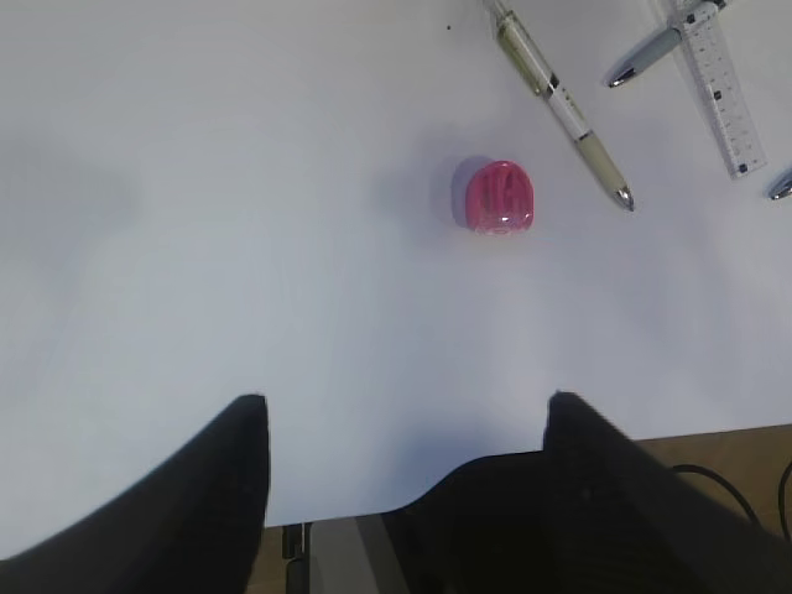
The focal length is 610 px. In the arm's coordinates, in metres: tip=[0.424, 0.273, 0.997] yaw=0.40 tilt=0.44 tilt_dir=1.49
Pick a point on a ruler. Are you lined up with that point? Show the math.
Ruler: pixel (694, 36)
Where the gripper would land: (316, 342)
Offset right in the picture: about 0.230 m
Offset up in the picture: about 0.190 m
Picture right, in the arm's axes = (cos(yaw), sin(yaw)) = (cos(0.40), sin(0.40)) = (0.921, 0.389)
Picture up, in the arm's axes = (-sin(yaw), cos(yaw)) = (-0.389, 0.921)
Move = offset right * picture right + offset up * picture up = 0.230 * (0.921, 0.389) + 0.190 * (-0.389, 0.921) = (0.138, 0.264) m
New position = tip + move = (0.424, 0.273) + (0.138, 0.264) = (0.562, 0.537) m
Distance to move = sqrt(0.138^2 + 0.264^2) = 0.298 m
Lined up (within 0.02 m)? 0.298 >= 0.02, so no
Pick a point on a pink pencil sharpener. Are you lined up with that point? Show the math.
Pink pencil sharpener: pixel (499, 198)
Where the gripper would land: (316, 342)
Offset right in the picture: about 0.100 m
Offset up in the picture: about 0.083 m
Picture right, in the arm's axes = (cos(yaw), sin(yaw)) = (cos(0.40), sin(0.40)) = (0.921, 0.389)
Picture up, in the arm's axes = (-sin(yaw), cos(yaw)) = (-0.389, 0.921)
Move = offset right * picture right + offset up * picture up = 0.100 * (0.921, 0.389) + 0.083 * (-0.389, 0.921) = (0.060, 0.115) m
New position = tip + move = (0.424, 0.273) + (0.060, 0.115) = (0.484, 0.388) m
Distance to move = sqrt(0.060^2 + 0.115^2) = 0.130 m
Lined up (within 0.02 m)? 0.130 >= 0.02, so no
